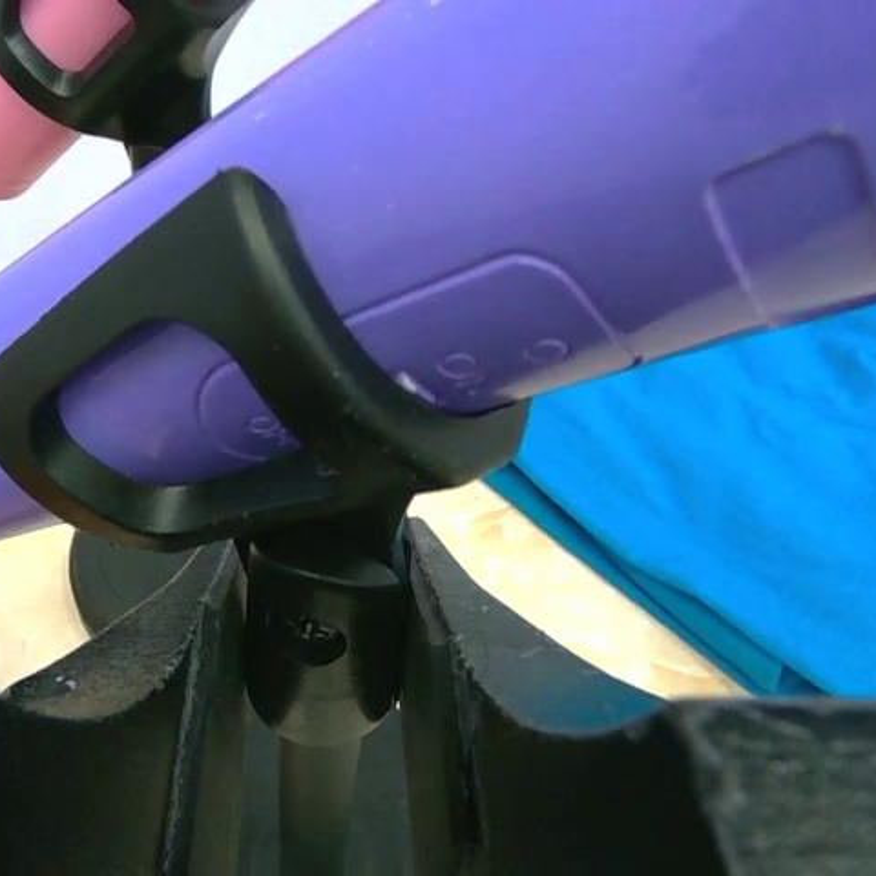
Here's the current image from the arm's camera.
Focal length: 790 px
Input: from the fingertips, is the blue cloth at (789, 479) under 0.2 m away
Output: No.
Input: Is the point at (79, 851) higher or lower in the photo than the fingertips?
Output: Lower.
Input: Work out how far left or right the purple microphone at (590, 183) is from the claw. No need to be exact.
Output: 2 cm to the right.
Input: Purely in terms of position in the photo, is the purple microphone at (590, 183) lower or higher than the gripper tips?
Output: Higher.
